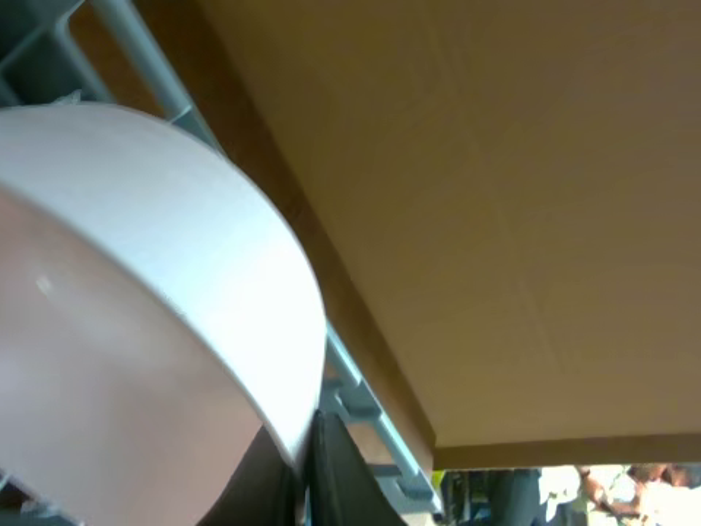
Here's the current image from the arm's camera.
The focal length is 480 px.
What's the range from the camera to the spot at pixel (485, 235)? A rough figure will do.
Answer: Roughly 505mm
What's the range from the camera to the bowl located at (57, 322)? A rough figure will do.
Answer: Roughly 135mm
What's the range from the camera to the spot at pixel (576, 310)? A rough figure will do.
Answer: Roughly 526mm
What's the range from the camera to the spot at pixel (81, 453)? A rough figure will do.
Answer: Roughly 134mm
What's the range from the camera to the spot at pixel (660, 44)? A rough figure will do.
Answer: Roughly 386mm
